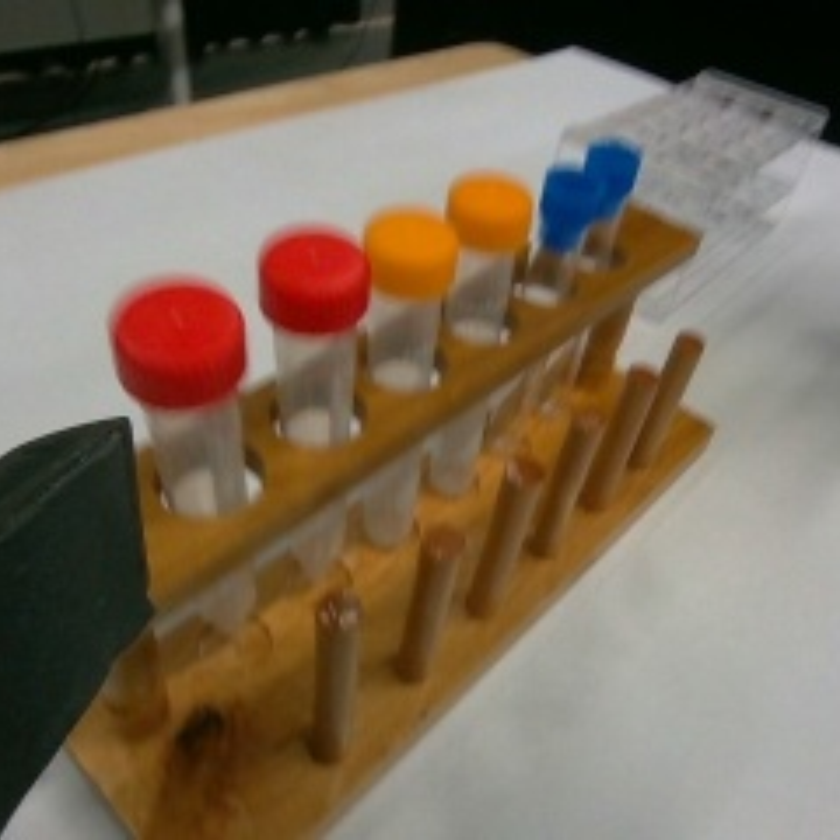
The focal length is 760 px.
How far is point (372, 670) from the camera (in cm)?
20.7
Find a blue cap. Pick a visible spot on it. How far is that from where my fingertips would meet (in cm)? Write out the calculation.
Where the fingertips would meet: pixel (505, 471), depth ≈ 11.4 cm
Blue cap: pixel (572, 194), depth ≈ 20.0 cm
Ahead = object depth - fingertip depth = 20.0 - 11.4 = 8.6 cm
Right of the fingertips ≈ 2.5 cm
Down from the fingertips ≈ -6.7 cm
Straight-line distance = sqrt(ahead^2 + right^2 + down^2) = sqrt(8.6^2 + 2.5^2 + (-6.7)^2) = 11.2 cm
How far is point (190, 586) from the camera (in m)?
0.145
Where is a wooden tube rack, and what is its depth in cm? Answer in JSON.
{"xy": [201, 764], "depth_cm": 18.2}
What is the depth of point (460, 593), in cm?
22.9
